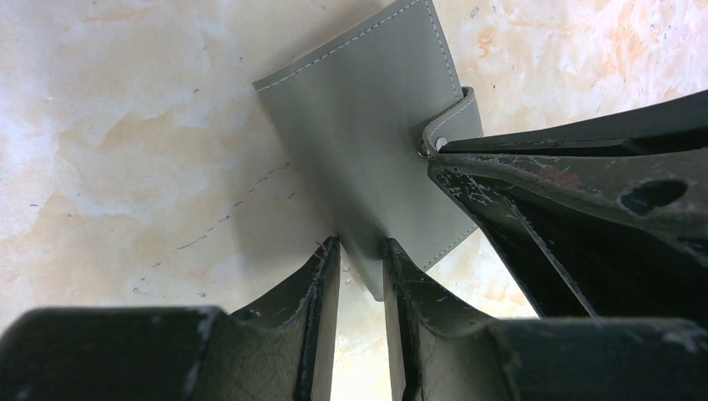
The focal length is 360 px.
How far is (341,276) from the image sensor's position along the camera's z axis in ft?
0.523

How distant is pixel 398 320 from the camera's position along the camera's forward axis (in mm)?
96

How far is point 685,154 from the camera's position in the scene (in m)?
0.061

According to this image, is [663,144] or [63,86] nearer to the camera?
[663,144]

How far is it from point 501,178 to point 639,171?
0.034 m

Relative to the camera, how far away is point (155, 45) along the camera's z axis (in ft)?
0.360

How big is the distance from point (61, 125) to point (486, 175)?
0.122m

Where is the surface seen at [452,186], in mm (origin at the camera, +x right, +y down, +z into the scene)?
(32, -5, 124)

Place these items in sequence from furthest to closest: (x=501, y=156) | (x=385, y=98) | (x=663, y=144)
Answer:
(x=385, y=98) > (x=501, y=156) > (x=663, y=144)

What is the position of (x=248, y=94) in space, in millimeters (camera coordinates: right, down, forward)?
(-39, -37, 125)

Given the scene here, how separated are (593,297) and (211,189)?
0.118 meters

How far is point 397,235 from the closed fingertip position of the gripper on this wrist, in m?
0.017

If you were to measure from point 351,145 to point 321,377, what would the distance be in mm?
78

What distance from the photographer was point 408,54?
0.436ft

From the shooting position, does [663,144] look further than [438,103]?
No

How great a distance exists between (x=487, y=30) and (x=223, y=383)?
0.604ft

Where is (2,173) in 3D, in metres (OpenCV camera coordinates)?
(-0.098, -0.008, 0.098)

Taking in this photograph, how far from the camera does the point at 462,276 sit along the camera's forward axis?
199 millimetres

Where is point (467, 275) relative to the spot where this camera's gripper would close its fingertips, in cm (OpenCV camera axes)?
(6.0, 2.2, 5.2)

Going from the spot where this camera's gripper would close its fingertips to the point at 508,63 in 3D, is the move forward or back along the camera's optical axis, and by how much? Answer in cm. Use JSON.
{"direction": "forward", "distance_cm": 3.4}

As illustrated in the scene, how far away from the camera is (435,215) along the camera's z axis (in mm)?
157

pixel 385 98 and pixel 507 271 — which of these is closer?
pixel 385 98

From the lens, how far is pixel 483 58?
17.5 centimetres

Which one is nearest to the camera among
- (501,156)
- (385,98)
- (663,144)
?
(663,144)

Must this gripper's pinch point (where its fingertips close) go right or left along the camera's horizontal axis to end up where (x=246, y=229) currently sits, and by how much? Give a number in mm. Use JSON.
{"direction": "left", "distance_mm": 42}

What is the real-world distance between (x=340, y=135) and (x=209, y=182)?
0.049 metres

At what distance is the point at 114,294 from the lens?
11.7cm
